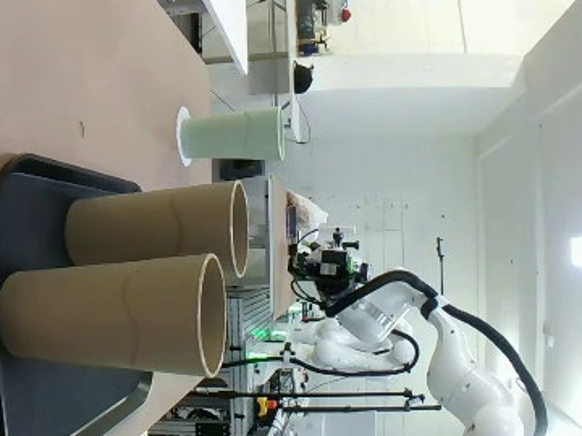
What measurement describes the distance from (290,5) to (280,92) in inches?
24.62

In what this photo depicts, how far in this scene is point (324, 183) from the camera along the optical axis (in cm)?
481.8

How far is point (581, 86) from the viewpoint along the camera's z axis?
3.221 m

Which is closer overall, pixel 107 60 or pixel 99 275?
pixel 99 275

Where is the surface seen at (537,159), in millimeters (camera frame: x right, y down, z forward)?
(1738, -444, 3899)

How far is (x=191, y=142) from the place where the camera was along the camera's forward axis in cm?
92.1

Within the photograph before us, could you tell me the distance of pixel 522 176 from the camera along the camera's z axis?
416.1 centimetres

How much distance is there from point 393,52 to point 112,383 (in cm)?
393.3

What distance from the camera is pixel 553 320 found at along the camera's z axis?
140.47 inches

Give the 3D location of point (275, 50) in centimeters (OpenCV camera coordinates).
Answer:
(-9.7, -119.6, 408.0)

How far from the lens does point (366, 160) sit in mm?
4798

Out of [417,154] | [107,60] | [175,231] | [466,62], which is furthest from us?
[417,154]

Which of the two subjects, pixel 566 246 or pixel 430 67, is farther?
pixel 430 67

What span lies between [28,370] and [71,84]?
0.882 feet

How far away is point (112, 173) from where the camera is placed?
0.633 m

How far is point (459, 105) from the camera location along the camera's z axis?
421.7 centimetres

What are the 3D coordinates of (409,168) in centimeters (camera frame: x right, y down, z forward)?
(98.3, -41.7, 479.2)

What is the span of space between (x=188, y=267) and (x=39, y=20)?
26.2 cm

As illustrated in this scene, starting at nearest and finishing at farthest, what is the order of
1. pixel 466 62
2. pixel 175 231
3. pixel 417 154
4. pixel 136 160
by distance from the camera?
pixel 175 231 < pixel 136 160 < pixel 466 62 < pixel 417 154

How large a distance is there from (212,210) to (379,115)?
4.090m

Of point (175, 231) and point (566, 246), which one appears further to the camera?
point (566, 246)

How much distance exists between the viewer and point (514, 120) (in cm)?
422.2

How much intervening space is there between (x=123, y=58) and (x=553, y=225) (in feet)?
11.786
